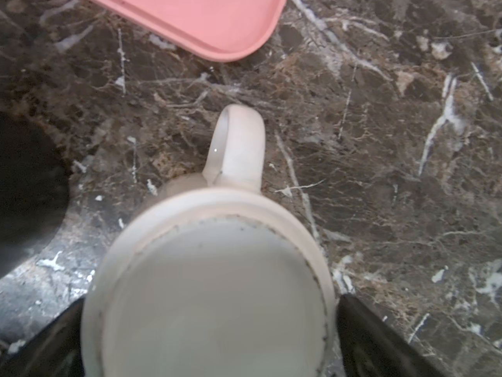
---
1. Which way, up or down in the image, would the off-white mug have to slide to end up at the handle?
up
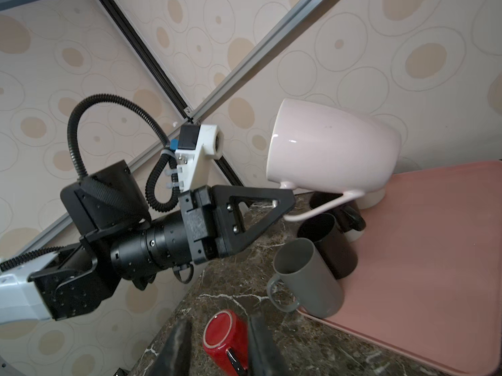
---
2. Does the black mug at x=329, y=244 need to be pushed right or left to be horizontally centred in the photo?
left
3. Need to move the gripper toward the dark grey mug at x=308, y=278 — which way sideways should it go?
right
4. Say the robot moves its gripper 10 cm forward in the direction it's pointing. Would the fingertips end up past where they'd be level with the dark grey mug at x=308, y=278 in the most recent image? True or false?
False
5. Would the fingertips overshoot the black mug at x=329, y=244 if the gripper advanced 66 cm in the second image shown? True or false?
True
